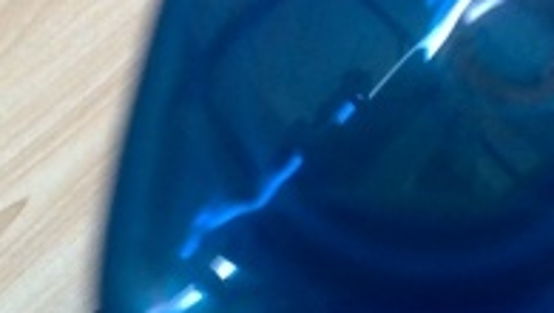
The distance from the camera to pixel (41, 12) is 26.2 centimeters.
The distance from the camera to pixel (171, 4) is 24.3 centimeters.
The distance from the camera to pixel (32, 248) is 22.3 centimeters.
